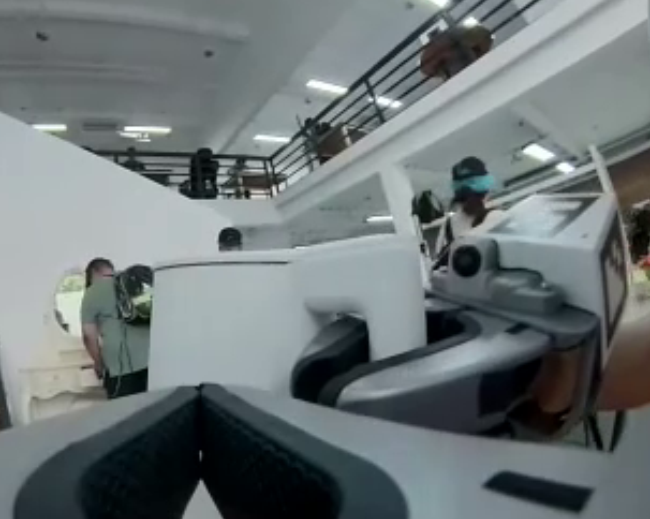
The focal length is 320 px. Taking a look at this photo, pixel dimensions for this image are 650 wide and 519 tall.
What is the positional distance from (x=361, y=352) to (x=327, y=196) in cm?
419.7

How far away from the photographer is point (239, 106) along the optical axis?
510.5cm

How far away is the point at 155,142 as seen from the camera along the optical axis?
5.047m

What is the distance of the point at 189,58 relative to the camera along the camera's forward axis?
3868 millimetres

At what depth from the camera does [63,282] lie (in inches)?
74.38

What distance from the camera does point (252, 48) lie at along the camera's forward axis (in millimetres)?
4099

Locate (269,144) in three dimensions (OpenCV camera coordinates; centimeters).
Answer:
(-99.6, -224.5, 607.9)

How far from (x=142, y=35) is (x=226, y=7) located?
3.854ft

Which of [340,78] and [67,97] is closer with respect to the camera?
[67,97]

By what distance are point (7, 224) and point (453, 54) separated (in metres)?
4.461

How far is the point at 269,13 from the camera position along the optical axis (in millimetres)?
3683

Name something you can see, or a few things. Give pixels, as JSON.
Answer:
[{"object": "kettle", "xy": [245, 314]}]

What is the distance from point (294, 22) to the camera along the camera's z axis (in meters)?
3.929

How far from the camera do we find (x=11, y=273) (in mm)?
1601

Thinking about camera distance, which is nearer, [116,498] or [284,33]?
[116,498]

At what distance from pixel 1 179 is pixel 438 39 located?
4.419 meters

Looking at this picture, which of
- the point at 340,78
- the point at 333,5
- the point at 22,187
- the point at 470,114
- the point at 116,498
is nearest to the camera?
the point at 116,498

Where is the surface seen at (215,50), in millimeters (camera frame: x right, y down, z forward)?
(-1351, -2999, 3898)
